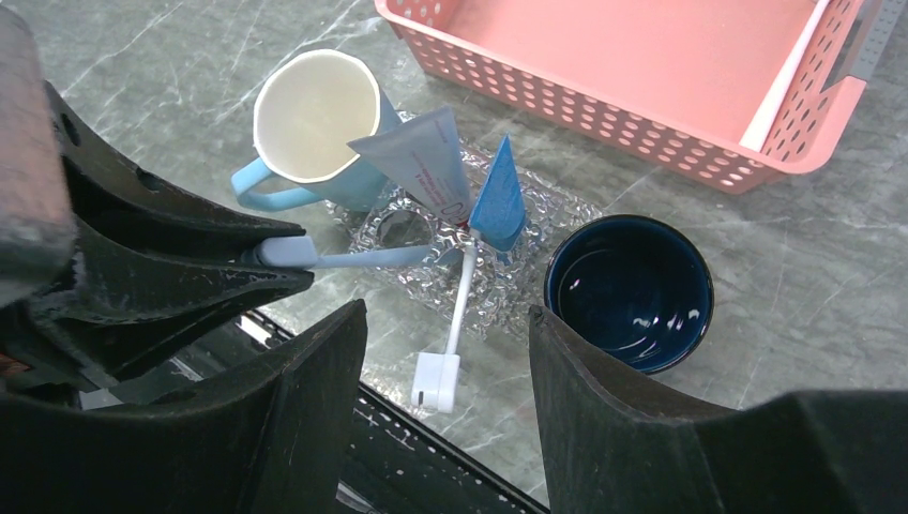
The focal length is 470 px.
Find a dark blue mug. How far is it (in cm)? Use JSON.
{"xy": [629, 281], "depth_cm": 32.7}
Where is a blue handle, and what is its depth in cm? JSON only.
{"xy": [269, 202], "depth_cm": 31.3}
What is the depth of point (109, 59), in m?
0.452
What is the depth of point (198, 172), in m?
0.415
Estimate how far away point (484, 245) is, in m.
0.282
